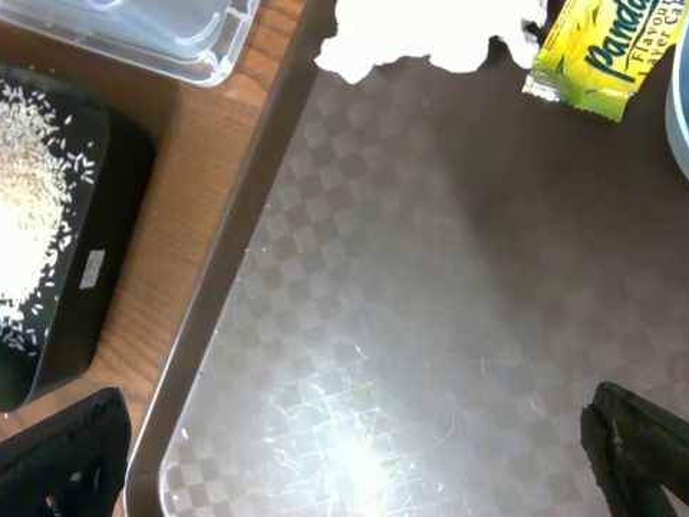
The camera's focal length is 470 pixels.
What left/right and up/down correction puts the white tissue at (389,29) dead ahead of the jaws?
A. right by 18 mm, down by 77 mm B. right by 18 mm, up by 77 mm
B

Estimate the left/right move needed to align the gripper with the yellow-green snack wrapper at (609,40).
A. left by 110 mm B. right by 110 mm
B

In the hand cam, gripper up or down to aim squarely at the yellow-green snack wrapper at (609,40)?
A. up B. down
A

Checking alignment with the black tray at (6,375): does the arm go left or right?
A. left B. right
A

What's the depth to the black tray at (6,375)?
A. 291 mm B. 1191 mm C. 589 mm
A

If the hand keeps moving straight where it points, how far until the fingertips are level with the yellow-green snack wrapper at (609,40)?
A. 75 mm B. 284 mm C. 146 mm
C

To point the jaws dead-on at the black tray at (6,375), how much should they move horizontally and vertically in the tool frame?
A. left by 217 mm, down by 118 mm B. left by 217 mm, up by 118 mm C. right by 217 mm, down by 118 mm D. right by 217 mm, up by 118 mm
A

